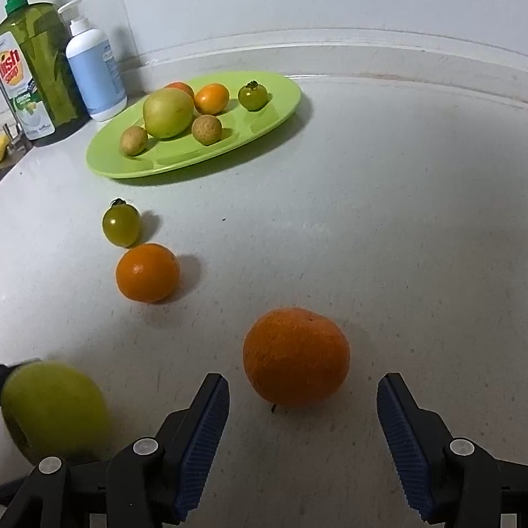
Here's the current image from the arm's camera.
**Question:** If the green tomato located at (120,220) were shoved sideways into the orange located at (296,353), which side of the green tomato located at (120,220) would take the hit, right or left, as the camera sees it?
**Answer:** right

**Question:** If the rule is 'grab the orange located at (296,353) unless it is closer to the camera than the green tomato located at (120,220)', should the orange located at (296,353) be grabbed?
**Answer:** no

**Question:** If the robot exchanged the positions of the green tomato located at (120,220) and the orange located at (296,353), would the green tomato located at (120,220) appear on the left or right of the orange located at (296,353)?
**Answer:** right

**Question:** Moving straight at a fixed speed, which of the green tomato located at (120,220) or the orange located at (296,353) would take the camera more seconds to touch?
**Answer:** the green tomato

